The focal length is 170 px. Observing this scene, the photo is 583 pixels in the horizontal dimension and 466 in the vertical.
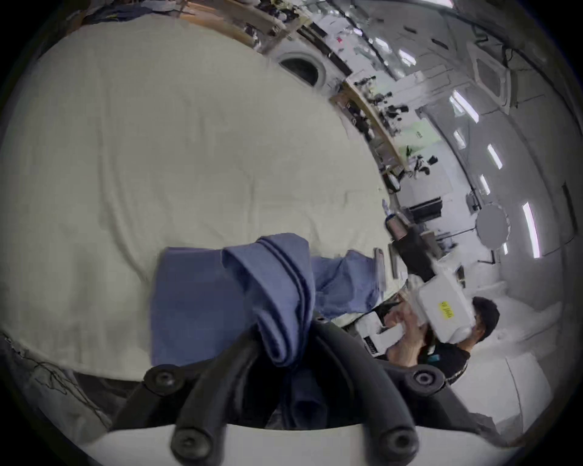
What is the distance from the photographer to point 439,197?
142.54 inches

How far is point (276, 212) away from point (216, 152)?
14.2 cm

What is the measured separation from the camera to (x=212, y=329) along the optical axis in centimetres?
16.3

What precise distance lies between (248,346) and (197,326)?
0.412 ft

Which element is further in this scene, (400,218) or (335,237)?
(335,237)

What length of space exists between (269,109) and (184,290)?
0.447m

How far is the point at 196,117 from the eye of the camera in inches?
8.81

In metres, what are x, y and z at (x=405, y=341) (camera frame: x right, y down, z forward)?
(0.187, 0.177, 0.206)

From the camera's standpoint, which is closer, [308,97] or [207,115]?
[207,115]

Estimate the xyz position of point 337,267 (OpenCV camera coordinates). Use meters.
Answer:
(0.090, 0.065, 0.325)

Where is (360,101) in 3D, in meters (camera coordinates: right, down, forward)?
(0.599, -1.155, 1.145)

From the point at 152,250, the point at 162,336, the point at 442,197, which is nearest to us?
the point at 162,336

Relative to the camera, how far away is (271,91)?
16.73 inches

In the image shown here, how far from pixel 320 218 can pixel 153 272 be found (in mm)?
325

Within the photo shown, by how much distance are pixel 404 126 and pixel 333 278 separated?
19.308ft

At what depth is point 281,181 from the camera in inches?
12.81

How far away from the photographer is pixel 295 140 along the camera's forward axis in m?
0.411

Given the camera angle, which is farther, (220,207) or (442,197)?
(442,197)

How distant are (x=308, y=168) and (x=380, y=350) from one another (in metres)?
0.422

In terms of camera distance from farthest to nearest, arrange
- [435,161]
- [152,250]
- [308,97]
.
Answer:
[435,161]
[308,97]
[152,250]

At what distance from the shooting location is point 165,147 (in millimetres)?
180

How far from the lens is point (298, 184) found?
36.1 centimetres

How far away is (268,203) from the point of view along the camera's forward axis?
0.938 ft
